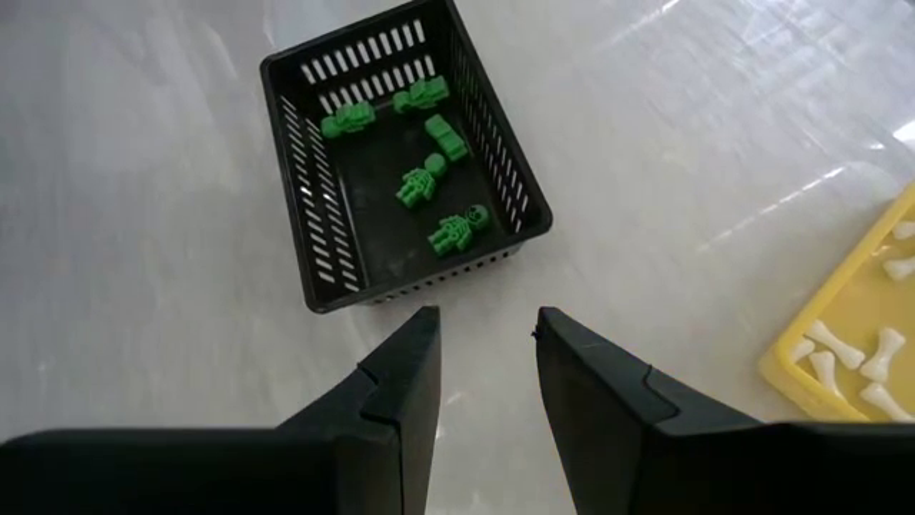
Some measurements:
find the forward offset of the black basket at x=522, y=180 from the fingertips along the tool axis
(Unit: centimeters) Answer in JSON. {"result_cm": 11.5}
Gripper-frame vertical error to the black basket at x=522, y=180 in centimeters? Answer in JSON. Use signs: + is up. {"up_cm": 1.2}
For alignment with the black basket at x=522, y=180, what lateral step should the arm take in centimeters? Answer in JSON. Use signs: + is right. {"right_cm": 2.0}
